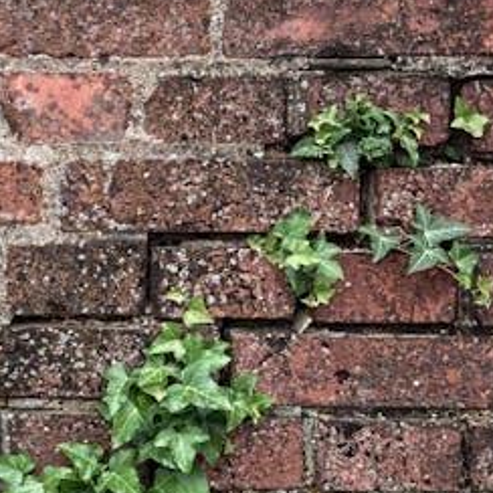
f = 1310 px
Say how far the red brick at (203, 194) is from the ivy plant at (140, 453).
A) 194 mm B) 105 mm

A

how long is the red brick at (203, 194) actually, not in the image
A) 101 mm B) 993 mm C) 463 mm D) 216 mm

D

